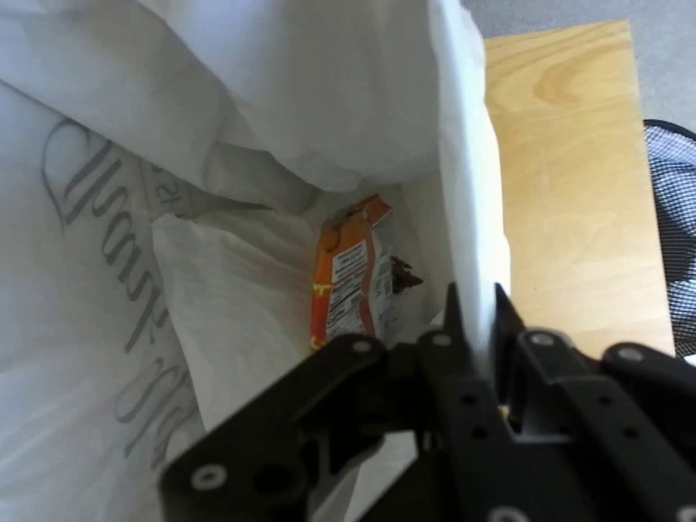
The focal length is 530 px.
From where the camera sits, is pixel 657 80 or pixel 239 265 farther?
pixel 657 80

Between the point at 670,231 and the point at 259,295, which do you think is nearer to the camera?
the point at 259,295

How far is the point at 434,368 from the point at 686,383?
5.1 centimetres

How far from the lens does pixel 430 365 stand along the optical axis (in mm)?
117

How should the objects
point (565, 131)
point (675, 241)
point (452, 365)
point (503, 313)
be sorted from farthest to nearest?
1. point (675, 241)
2. point (565, 131)
3. point (503, 313)
4. point (452, 365)

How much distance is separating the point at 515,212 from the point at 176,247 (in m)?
0.296

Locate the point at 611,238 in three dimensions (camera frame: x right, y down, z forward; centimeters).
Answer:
(23.5, -2.0, 46.4)

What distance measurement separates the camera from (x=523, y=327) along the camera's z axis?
135 millimetres

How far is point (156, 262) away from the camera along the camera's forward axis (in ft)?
0.951

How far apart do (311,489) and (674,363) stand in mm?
83

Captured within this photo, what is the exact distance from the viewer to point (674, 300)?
0.813 m

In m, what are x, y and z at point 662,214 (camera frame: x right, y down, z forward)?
(0.509, -0.075, 0.840)

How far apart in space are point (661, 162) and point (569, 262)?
0.497 metres

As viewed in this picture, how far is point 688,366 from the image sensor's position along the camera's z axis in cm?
11.4

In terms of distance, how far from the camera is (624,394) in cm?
9.7

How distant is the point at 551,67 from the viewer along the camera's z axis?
0.456 metres

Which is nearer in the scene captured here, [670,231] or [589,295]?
[589,295]

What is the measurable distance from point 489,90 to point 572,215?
0.431 feet

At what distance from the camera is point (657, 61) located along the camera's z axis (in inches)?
49.66

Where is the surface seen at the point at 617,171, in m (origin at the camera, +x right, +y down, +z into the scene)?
(0.239, -0.079, 0.462)

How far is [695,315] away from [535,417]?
2.814 ft

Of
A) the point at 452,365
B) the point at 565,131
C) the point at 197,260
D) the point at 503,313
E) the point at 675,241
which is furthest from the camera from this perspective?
the point at 675,241

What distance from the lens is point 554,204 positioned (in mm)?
462
